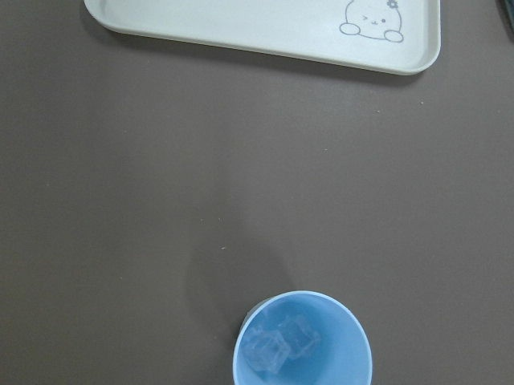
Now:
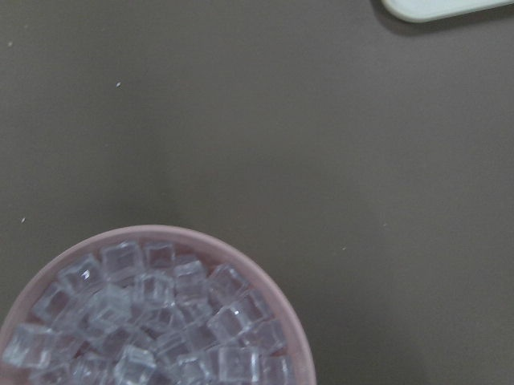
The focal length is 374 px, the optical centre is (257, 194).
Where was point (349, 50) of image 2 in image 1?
[27, 34]
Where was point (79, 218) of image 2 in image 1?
out of view
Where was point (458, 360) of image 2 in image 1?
out of view
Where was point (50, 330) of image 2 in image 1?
out of view
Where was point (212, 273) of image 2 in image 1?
out of view
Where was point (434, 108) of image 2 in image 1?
[88, 126]
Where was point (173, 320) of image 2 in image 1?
out of view
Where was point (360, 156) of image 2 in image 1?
out of view
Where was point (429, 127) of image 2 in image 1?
[71, 145]
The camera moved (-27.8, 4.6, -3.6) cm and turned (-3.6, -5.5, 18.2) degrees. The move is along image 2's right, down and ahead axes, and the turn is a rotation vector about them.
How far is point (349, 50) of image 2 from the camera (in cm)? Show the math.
In image 1: (27, 34)
Lens distortion: small
With the camera's turn undone = (27, 34) rotated by (3.6, 5.5, -18.2) degrees = (29, 89)
Parallax in x = 29 - 349 = -320 px
Pixels from centre = 29 - 257 = -228 px
Depth = (focal length × move right - pixels from centre × move ahead) / parallax = (374 × (-27.8) - (-228) × (-3.6)) / (-320) = (-10397.2 - 820.8) / (-320) = -11218 / (-320) = 35.1 cm
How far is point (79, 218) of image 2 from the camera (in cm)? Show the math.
In image 1: out of view, so can't triangulate
Depth by eye ≈ 33.6 cm
